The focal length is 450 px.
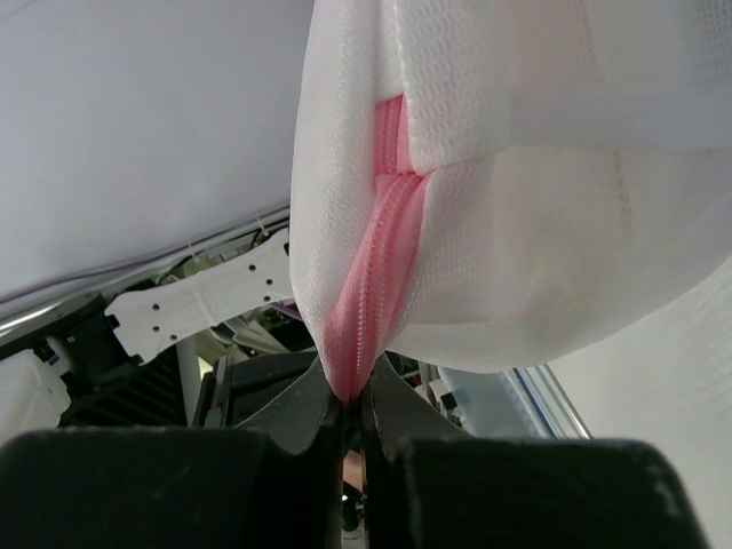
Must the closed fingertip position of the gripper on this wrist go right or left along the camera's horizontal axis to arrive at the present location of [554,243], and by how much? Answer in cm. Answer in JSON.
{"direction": "right", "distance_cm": 5.1}

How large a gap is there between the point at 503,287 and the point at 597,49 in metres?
0.057

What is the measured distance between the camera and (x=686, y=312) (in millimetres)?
168

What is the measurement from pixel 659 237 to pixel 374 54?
8.5 centimetres

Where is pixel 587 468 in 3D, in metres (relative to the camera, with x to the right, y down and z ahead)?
(0.016, 0.014, 0.032)

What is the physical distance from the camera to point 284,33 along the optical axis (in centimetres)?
61.0

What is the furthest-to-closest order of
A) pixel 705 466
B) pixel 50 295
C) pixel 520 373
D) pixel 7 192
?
pixel 50 295, pixel 7 192, pixel 520 373, pixel 705 466

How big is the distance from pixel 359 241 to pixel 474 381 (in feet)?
1.892

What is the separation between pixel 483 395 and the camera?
60.0 centimetres

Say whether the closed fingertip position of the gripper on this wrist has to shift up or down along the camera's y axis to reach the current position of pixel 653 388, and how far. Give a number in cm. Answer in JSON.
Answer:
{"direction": "down", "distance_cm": 3.2}

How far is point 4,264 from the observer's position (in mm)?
754

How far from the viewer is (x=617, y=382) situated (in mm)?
242

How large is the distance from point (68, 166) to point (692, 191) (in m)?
0.764

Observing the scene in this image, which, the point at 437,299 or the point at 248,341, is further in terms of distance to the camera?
the point at 248,341

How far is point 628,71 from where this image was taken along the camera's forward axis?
0.098m

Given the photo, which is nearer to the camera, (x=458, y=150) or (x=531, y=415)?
(x=458, y=150)

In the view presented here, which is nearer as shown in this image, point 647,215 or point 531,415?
point 647,215

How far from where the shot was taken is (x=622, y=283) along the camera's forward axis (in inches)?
4.64

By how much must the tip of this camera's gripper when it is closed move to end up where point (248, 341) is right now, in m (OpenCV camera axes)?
(-0.228, 0.104, 0.736)

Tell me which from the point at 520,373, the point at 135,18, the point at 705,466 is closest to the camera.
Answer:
the point at 705,466

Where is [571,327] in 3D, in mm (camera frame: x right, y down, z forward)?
(57, 14, 123)

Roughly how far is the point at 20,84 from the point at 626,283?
70.1 centimetres

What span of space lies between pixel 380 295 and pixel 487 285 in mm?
32

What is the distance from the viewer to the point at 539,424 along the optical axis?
39.8 centimetres

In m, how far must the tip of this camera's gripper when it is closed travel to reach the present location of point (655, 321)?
0.133

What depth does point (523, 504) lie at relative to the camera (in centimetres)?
3.0

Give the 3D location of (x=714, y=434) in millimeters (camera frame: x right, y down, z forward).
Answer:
(142, 64, 181)
